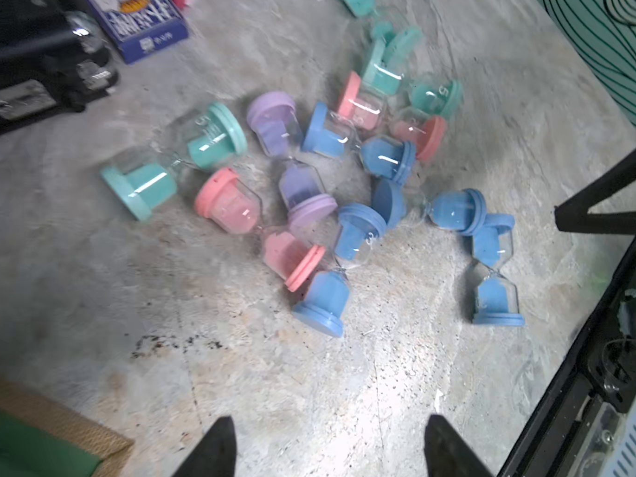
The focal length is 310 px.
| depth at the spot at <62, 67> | 8.7 inches |
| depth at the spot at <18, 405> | 8.0 inches |
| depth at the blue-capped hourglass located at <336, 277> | 10.1 inches |
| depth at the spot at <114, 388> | 8.9 inches |
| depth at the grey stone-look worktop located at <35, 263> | 9.1 inches |
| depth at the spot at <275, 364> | 10.1 inches |
